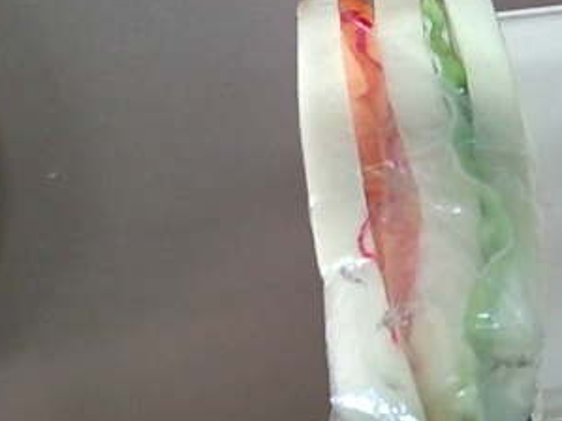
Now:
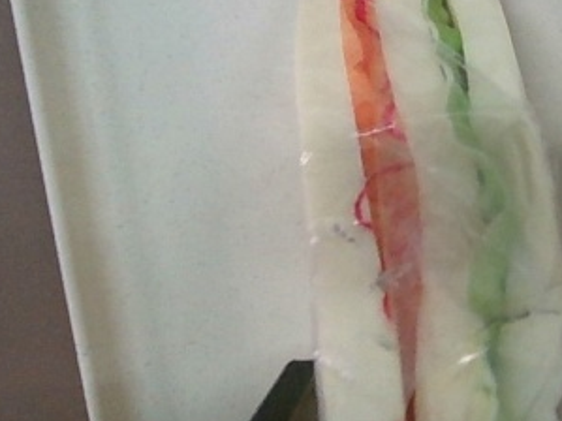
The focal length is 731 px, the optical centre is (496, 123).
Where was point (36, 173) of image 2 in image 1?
hidden
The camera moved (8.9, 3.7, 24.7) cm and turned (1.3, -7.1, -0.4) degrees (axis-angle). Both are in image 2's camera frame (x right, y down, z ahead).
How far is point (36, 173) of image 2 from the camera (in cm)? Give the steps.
Match in image 1: hidden, so can't triangulate
Estimated depth ≈ 20.5 cm
